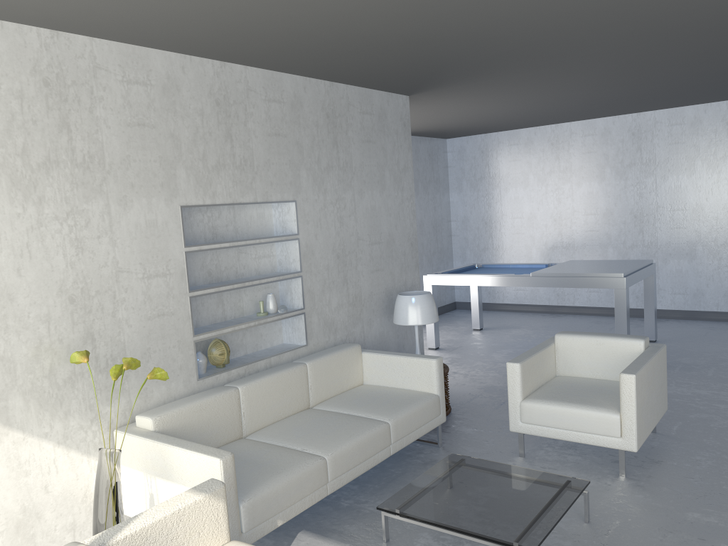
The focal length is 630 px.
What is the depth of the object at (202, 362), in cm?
371.8
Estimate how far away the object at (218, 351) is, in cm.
381.9
